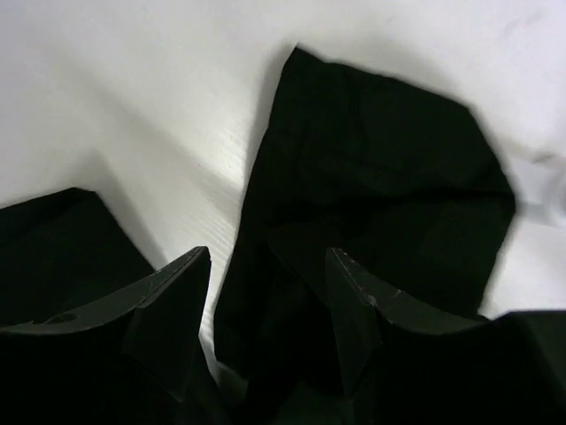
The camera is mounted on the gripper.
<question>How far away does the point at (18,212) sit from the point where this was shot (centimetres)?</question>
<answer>18.5 cm, roughly.</answer>
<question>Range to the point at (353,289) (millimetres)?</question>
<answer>About 99 mm.</answer>
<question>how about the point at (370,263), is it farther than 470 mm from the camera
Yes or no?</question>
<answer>No</answer>
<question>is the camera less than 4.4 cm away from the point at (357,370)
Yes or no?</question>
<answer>No</answer>
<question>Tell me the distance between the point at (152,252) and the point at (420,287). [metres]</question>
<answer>About 0.167 m apart.</answer>
